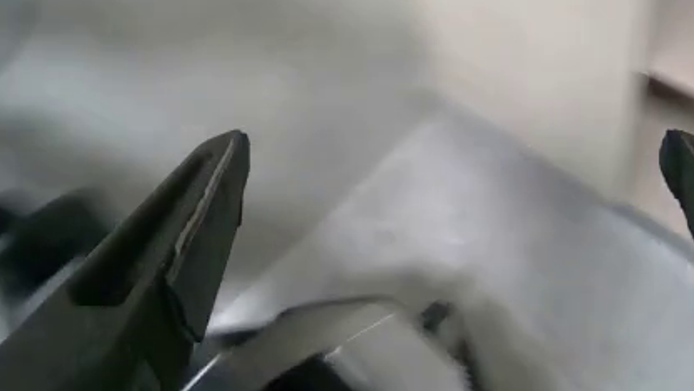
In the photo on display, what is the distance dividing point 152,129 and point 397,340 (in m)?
0.443

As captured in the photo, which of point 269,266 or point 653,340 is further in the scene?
point 269,266

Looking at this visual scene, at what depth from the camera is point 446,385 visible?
2.342ft

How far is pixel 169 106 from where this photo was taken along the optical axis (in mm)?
767

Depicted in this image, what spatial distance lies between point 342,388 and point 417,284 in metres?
0.284

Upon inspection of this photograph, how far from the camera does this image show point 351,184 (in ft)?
3.556

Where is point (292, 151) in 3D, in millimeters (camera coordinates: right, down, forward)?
(-90, -76, 945)

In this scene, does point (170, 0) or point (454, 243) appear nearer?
point (170, 0)

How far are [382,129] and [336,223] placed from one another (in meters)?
0.205

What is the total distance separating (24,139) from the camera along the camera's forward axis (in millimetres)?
699

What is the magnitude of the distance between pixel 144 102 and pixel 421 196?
0.523 meters

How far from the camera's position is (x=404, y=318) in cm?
76.4

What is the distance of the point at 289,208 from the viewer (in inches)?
40.09

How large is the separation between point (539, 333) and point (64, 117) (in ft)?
2.436

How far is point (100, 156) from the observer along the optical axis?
2.517ft

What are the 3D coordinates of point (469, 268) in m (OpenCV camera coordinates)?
(0.219, 0.130, 0.959)

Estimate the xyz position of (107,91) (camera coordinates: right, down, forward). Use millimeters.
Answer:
(-296, -132, 712)

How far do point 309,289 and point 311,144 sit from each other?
267 millimetres

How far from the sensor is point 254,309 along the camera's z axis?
3.393 ft

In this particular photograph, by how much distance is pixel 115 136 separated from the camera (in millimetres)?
761

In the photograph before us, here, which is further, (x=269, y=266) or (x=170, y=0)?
(x=269, y=266)
